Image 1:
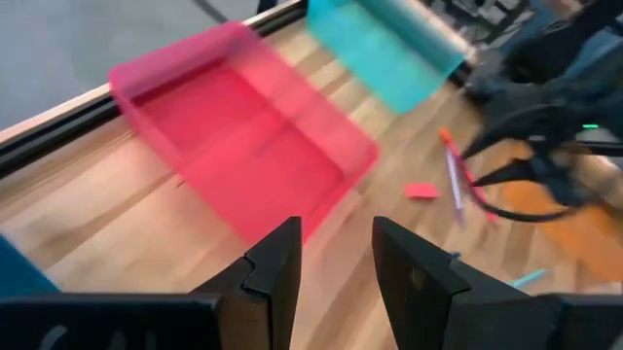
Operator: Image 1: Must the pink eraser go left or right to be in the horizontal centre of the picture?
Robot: Left.
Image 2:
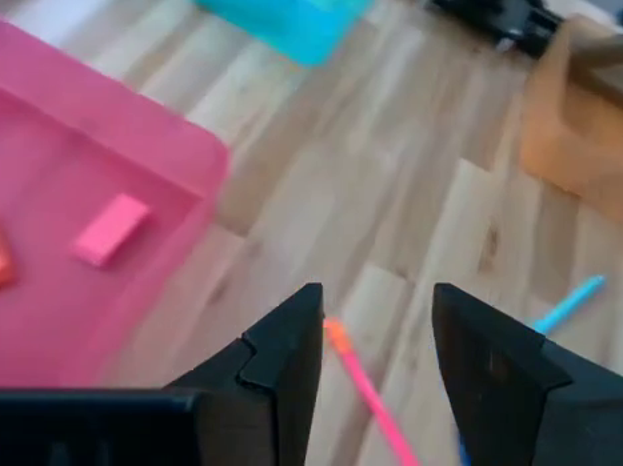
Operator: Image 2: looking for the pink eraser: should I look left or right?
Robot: Left.
